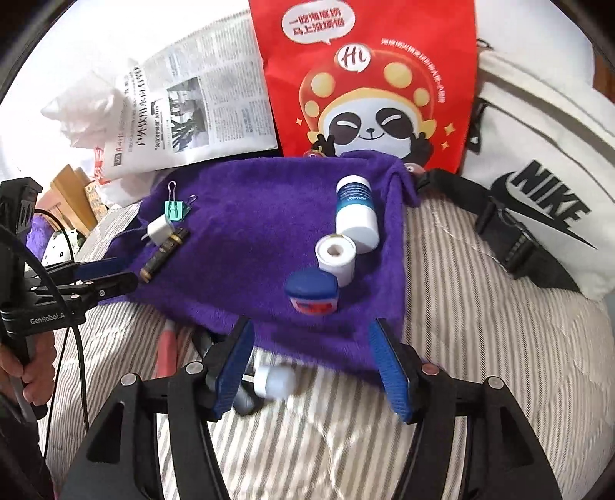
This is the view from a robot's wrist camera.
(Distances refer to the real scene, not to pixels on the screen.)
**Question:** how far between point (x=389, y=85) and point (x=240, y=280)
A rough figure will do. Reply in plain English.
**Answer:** The estimated distance from point (x=240, y=280) to point (x=389, y=85) is 24 cm.

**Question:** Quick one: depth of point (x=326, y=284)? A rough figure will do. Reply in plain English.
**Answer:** Along the camera's viewing axis, point (x=326, y=284) is 15 cm out.

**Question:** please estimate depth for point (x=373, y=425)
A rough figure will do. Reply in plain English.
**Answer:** Judging by eye, point (x=373, y=425) is 12 cm from the camera.

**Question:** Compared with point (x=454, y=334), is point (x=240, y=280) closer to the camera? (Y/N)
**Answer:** N.

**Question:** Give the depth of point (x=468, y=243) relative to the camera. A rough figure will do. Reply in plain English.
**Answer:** Judging by eye, point (x=468, y=243) is 20 cm from the camera.

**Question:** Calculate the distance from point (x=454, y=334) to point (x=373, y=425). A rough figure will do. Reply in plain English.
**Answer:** As the crow flies, point (x=454, y=334) to point (x=373, y=425) is 9 cm.

